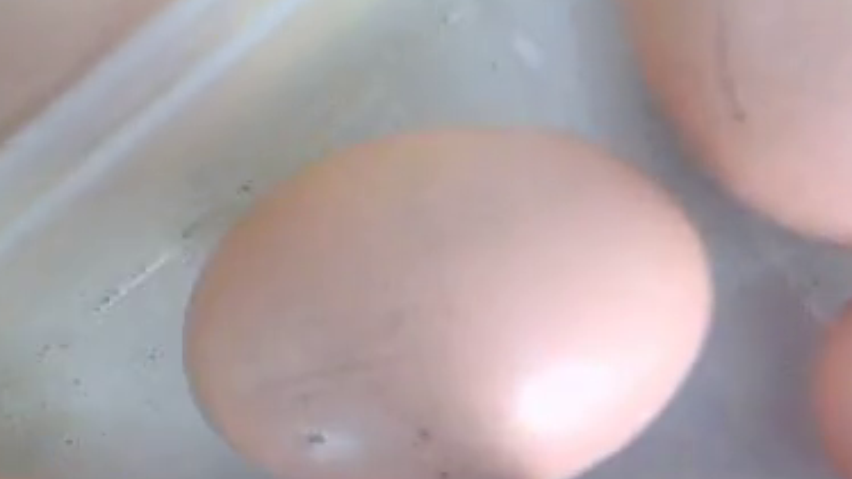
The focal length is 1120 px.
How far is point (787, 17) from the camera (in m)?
0.110
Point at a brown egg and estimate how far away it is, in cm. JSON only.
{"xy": [456, 315], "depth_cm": 10.9}
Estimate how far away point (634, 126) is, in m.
0.153
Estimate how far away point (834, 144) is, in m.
0.112
